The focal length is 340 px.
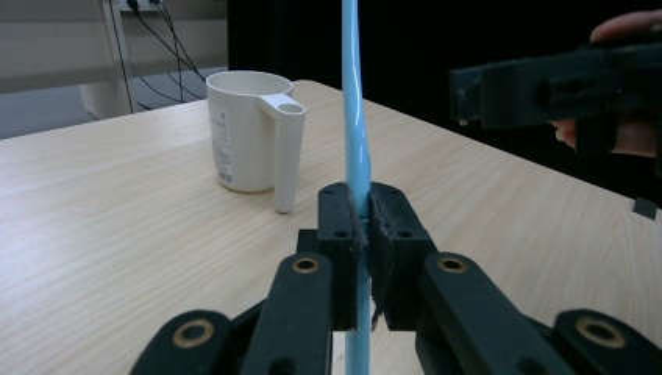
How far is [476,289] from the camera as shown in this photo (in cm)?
6.2

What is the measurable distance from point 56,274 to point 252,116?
174 mm

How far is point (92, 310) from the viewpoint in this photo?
0.20 m

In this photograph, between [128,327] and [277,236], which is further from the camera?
[277,236]

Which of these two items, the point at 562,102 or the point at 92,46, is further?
the point at 92,46

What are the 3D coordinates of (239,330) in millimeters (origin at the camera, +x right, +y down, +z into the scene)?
(-17, 27, 64)

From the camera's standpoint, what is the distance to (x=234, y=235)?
27.7 centimetres

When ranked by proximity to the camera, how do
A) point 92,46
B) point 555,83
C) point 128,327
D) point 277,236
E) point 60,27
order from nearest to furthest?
point 555,83
point 128,327
point 277,236
point 60,27
point 92,46

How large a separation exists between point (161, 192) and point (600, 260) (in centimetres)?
41.2

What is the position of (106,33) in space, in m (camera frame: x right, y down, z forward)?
(-0.881, -0.606, 1.320)

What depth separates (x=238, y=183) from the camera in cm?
31.7

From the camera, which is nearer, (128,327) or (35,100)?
(128,327)

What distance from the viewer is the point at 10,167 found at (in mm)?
313

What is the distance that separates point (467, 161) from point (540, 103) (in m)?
0.33

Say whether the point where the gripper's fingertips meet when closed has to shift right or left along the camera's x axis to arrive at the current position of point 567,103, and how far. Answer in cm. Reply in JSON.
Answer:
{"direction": "right", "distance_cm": 8.2}

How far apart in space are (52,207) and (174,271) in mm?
132

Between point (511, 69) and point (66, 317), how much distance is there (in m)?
0.27

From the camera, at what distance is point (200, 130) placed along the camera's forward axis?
42.9 centimetres

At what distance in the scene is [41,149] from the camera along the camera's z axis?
0.35 m

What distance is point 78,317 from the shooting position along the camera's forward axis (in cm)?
20.0

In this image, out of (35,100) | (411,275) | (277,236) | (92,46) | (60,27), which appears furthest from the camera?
(35,100)

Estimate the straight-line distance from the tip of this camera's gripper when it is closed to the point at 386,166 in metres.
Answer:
0.30

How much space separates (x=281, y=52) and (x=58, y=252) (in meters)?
1.21

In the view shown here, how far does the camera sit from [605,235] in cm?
34.9

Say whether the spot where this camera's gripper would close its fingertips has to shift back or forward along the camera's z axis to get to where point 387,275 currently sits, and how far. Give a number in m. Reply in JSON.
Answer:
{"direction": "back", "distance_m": 0.034}

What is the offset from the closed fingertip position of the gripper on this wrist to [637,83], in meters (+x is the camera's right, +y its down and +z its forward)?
(0.100, -0.045, 0.007)

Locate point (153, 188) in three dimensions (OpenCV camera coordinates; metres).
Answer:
(-0.166, 0.001, 0.316)
